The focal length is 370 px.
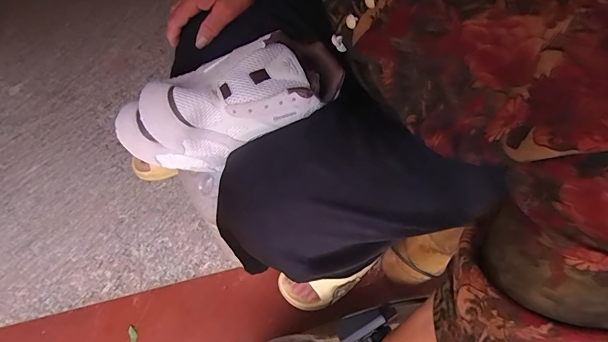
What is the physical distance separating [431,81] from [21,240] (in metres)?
0.899

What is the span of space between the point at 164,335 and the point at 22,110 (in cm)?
69.1

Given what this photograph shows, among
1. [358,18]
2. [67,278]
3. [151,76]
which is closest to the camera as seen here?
[358,18]

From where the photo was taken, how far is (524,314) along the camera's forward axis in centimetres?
23.7

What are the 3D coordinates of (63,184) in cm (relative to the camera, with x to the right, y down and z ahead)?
(-56.6, 3.1, 81.9)

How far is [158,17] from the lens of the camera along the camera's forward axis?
1.010 m

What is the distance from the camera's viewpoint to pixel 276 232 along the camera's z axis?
0.358 m

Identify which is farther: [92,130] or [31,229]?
[92,130]

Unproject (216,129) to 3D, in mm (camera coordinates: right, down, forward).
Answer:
(-95, -45, 391)

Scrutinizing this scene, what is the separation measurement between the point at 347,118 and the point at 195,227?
51.5cm

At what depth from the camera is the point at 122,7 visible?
1.015 meters

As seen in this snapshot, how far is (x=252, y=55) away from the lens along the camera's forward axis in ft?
1.282

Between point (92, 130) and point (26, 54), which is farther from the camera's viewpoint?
point (26, 54)

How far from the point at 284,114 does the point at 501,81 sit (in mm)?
225

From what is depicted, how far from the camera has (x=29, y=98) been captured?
35.46 inches

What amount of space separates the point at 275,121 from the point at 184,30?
16.5 centimetres

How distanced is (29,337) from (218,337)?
0.386m

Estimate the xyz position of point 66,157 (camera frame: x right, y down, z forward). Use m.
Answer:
(-0.574, -0.034, 0.842)

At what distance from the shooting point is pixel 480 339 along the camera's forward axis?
276 millimetres

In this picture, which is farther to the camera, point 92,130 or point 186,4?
point 92,130

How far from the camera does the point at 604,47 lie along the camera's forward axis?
155mm

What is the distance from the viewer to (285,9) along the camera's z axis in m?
0.448

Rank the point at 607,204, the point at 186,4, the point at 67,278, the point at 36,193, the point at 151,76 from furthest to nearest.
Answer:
the point at 151,76 > the point at 36,193 > the point at 67,278 > the point at 186,4 > the point at 607,204
